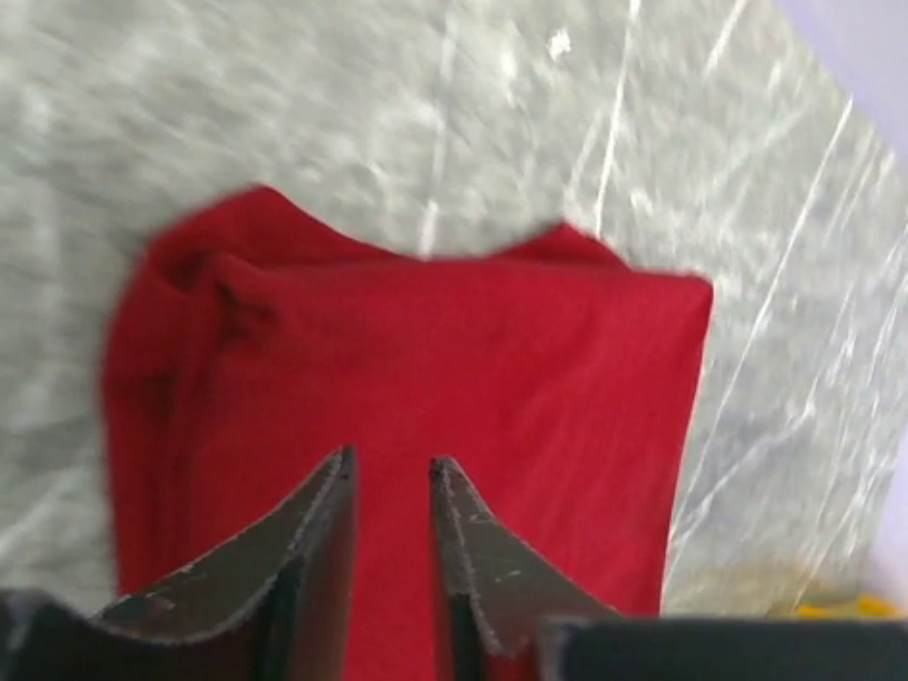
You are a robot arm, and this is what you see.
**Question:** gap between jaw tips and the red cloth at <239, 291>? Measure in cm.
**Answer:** Estimated at 8.8 cm.

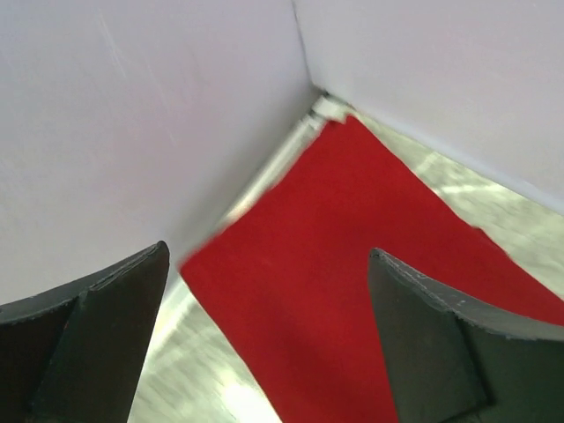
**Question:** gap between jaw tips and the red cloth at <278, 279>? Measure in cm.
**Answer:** Estimated at 18.3 cm.

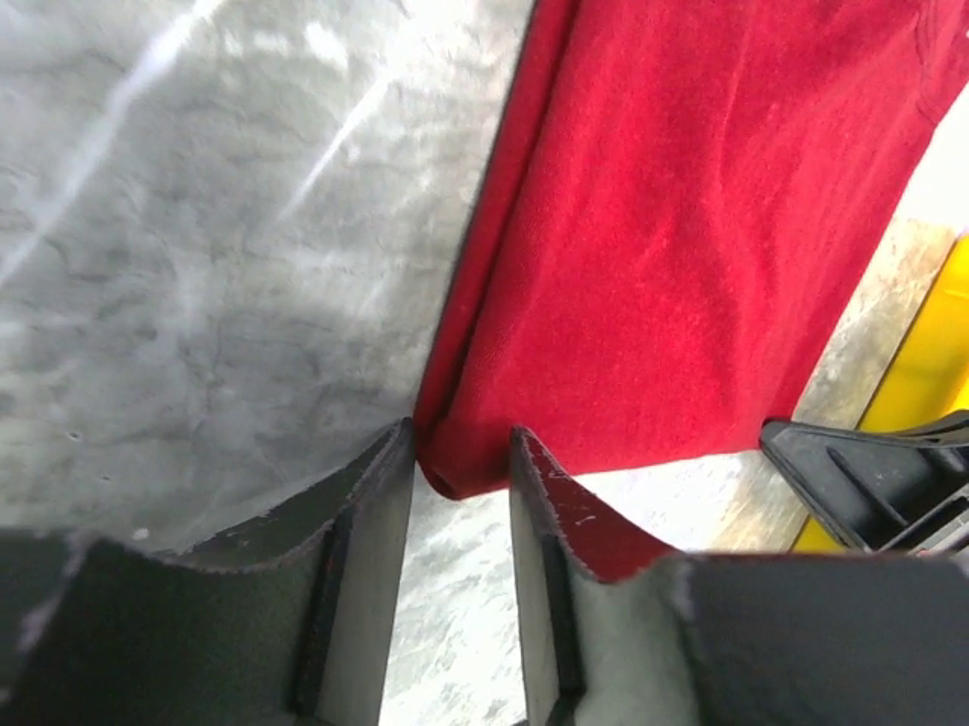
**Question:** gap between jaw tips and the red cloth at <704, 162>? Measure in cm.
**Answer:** Estimated at 10.4 cm.

